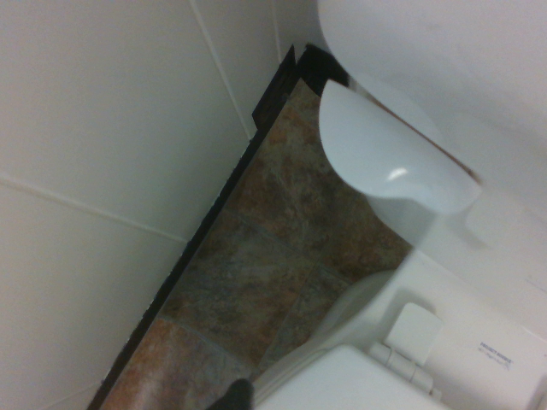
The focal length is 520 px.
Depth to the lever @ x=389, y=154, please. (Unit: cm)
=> 19.5
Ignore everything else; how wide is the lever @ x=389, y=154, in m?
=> 0.029
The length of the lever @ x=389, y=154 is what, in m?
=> 0.066
